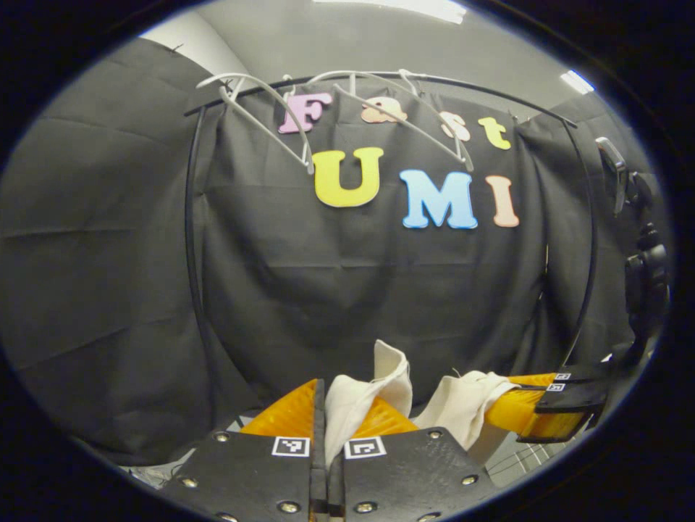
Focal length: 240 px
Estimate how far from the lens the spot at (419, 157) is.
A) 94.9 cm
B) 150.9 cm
A
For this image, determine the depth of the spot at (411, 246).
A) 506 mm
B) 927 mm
B
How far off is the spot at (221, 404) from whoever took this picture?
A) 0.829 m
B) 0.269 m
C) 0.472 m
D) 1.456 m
A
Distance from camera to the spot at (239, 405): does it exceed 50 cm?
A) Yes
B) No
A
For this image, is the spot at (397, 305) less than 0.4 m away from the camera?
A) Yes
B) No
B
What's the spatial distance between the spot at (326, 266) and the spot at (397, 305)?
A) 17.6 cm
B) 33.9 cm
B
